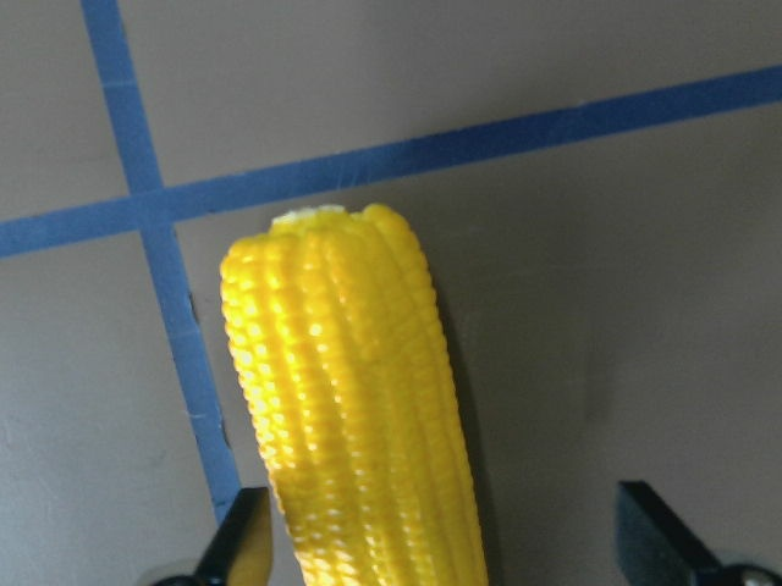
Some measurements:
<question>need the TCP aimed at the corn seen at (335,330), camera frame up or down? Tell me briefly.</question>
<answer>That's a move up.</answer>
<question>Test item: indicate whether the corn seen at (335,330) is located left or right of the gripper. Tell me briefly.</question>
<answer>I'd say left.</answer>
<question>Give me the range from the camera to the corn seen at (335,330). Round it. Tell me briefly.</question>
<answer>5in or so.</answer>
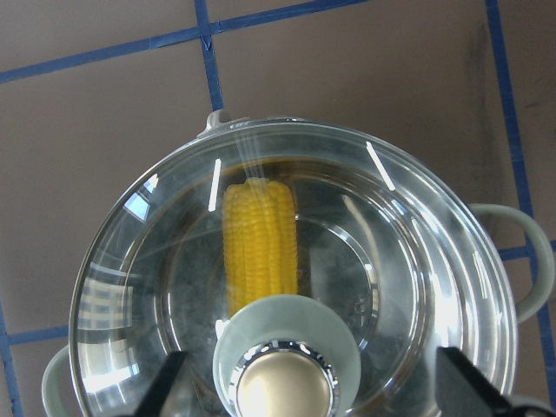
<question>need the TCP aimed at the corn seen at (257,206), camera frame up or down? Tell me briefly.</question>
<answer>That's a move up.</answer>
<question>Test item: indicate whether the corn seen at (257,206) is located left or right of the gripper. Tell me briefly.</question>
<answer>I'd say left.</answer>
<question>Give me the range from the camera to the corn seen at (257,206). Round it. Tell me briefly.</question>
<answer>10in or so.</answer>
